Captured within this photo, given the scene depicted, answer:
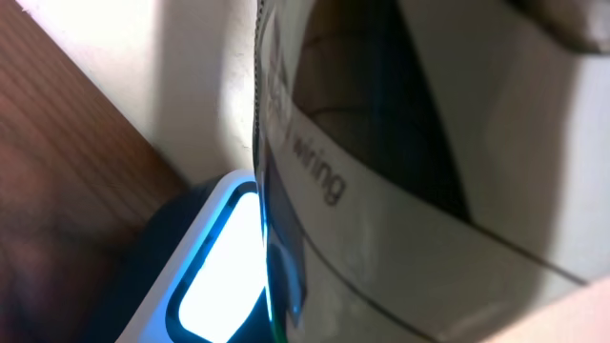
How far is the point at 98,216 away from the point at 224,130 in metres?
0.09

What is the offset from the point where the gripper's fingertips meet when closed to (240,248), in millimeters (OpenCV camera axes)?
(-30, 3, 56)

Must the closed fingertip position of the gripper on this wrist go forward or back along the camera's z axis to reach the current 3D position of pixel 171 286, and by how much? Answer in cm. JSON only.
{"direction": "forward", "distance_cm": 3.3}

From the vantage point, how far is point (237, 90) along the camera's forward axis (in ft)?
0.65

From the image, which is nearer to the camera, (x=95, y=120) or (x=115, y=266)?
(x=115, y=266)

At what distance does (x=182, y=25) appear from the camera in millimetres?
179

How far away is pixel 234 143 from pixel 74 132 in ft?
0.32

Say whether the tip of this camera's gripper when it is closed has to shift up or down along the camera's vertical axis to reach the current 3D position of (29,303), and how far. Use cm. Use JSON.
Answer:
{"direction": "down", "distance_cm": 2.7}

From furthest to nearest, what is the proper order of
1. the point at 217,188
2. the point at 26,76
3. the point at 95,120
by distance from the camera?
the point at 95,120 → the point at 26,76 → the point at 217,188

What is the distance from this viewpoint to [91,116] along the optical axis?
199mm

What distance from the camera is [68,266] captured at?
0.16 meters

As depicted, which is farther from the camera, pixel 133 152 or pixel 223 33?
pixel 133 152

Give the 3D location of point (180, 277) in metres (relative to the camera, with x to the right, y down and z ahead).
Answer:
(-0.052, 0.046, 0.131)

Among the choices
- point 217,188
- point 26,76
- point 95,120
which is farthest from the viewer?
point 95,120

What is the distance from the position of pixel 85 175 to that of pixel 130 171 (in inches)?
1.16

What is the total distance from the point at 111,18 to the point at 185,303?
0.17 metres

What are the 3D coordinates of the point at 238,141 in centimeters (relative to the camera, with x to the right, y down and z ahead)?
(-4.5, -2.0, 21.9)

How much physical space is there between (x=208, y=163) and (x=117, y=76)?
83 mm

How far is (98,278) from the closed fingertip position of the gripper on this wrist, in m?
0.14

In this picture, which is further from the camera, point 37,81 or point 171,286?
point 37,81

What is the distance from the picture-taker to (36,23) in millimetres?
190

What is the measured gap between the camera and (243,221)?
0.508 ft

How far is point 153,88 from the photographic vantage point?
20.5cm

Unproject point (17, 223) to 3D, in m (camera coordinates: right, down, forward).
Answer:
(-0.138, 0.026, 0.148)

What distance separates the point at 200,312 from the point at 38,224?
0.10 meters

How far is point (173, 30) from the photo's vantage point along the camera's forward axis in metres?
0.18

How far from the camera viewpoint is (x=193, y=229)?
141 mm
